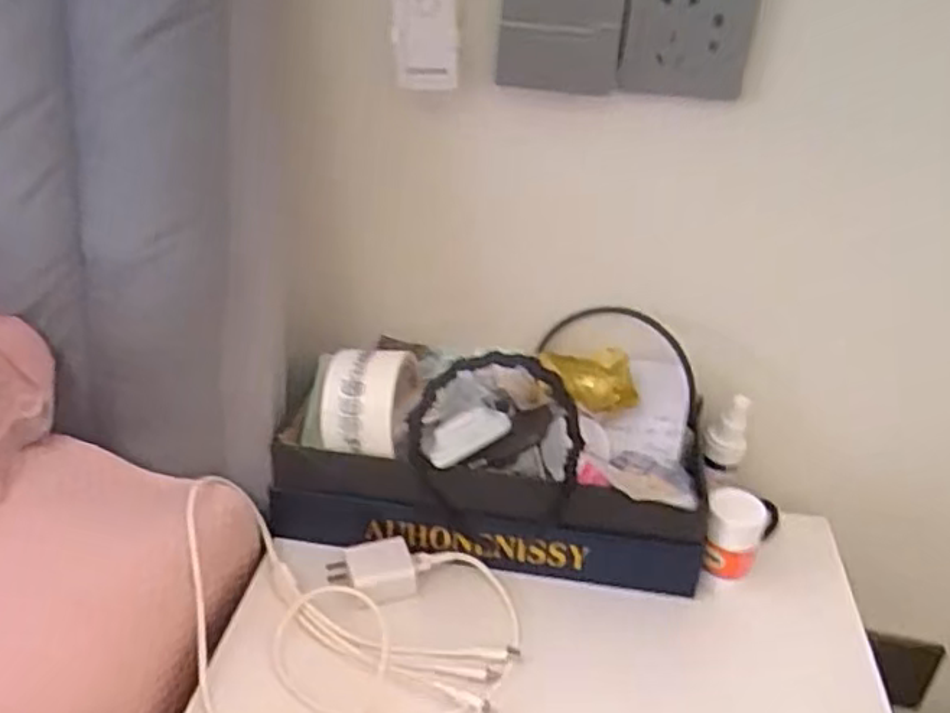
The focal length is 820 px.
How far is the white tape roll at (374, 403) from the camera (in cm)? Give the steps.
Opposite edges: (369, 349), (369, 456)
Actual span ≈ 8.8 cm
Span in pixels = 456 − 349 = 107 px
Distance from the camera = focal length × actual span ÷ span in pixels = 820 × 8.8 ÷ 107 = 67.4 cm
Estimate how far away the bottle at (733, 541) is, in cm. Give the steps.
Opposite edges: (737, 487), (730, 585)
Actual span ≈ 7.8 cm
Span in pixels = √((737 − 730)² + (585 − 487)²) = 98 px
Distance from the camera = focal length × actual span ÷ span in pixels = 820 × 7.8 ÷ 98 = 65.3 cm
